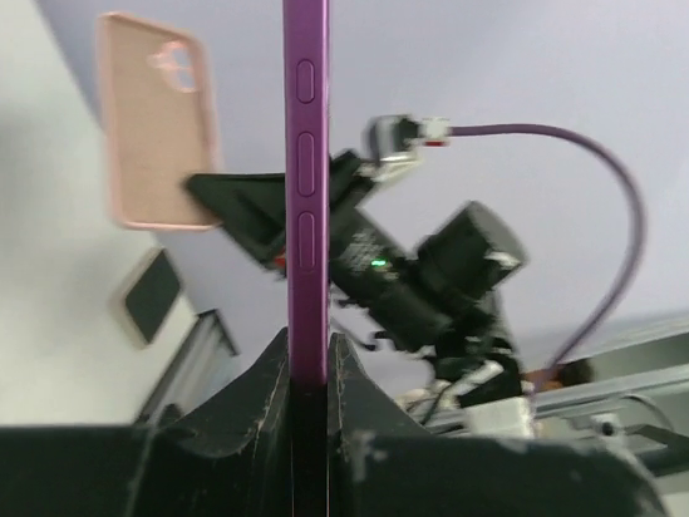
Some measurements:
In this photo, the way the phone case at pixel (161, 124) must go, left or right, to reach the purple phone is right.
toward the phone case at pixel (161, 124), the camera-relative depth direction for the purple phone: farther
